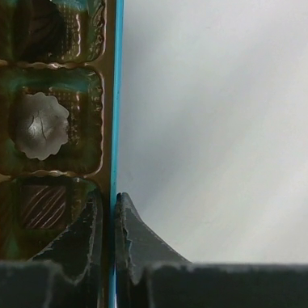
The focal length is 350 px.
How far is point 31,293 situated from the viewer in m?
0.032

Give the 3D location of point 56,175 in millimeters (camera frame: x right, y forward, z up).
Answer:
(-41, 145, -9)

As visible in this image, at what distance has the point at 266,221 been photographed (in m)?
0.246

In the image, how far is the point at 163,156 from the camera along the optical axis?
0.696ft

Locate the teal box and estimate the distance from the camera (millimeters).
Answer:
(116, 61), 121 millimeters

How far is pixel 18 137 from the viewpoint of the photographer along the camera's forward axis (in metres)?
0.141

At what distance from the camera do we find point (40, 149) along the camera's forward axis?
0.468ft

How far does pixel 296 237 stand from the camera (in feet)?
0.846

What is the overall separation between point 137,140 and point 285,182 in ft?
0.361

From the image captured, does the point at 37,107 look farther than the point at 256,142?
No

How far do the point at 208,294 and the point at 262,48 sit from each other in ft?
0.708

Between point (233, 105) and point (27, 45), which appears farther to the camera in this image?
point (233, 105)

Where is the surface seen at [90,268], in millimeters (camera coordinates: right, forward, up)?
(-13, 69, -23)

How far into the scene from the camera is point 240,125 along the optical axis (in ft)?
0.747

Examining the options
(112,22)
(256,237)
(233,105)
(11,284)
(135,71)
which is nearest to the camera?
(11,284)

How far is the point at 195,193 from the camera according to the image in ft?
0.734

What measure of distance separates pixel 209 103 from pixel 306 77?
0.071 meters

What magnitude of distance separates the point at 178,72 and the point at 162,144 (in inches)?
1.69
